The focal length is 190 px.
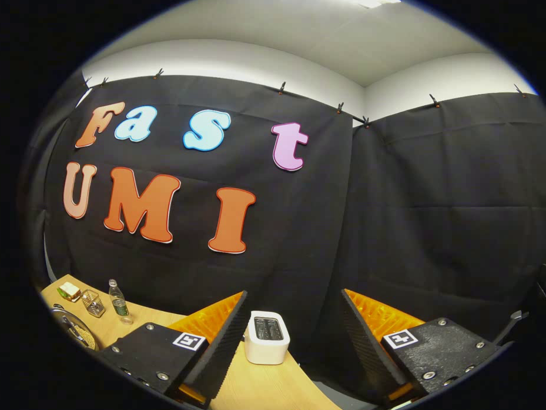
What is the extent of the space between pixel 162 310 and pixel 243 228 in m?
0.62

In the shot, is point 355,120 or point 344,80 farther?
point 344,80

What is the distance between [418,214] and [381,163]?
0.31 meters

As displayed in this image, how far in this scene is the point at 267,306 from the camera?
0.74m

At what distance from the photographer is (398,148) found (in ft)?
2.05

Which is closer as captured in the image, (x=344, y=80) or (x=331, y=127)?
(x=331, y=127)

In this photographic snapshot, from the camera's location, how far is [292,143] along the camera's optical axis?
0.72 m

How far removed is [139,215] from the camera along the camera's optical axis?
572 millimetres

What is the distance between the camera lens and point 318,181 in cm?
78.3

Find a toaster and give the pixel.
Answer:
[267,337]

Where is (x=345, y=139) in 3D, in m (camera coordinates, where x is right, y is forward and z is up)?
(0.346, 0.821, 0.372)

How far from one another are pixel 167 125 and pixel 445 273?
1186mm

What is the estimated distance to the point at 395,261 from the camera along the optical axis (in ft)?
1.82

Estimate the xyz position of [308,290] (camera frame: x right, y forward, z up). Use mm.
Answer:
(156, 779, -454)

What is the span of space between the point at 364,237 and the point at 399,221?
0.588 feet

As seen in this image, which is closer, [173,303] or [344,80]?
[173,303]

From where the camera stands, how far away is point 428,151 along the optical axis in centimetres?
49.4

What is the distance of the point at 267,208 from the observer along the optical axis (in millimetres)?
717
